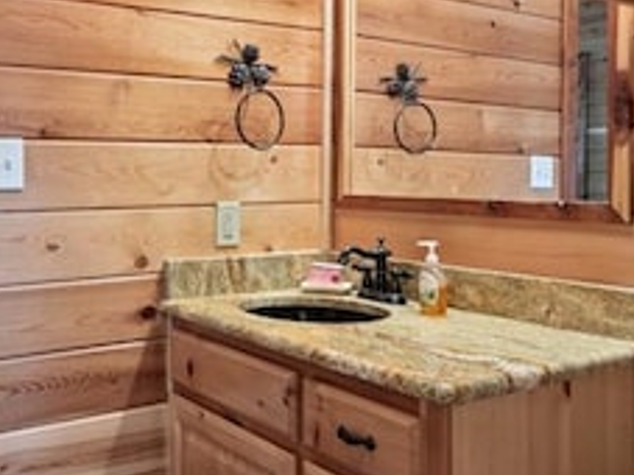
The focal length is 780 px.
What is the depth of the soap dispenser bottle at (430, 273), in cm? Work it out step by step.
Opposite edges: (432, 239), (432, 316)
Physical size ~ 17.6 cm
Apparent size = 316 - 239 = 77 px
Distance = focal length * physical size / apparent size = 780 * 17.6 / 77 = 178.3 cm
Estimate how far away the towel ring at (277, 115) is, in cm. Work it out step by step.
Opposite edges: (260, 88), (260, 152)
Physical size ~ 17.9 cm
Apparent size = 152 - 88 = 64 px
Distance = focal length * physical size / apparent size = 780 * 17.9 / 64 = 218.2 cm
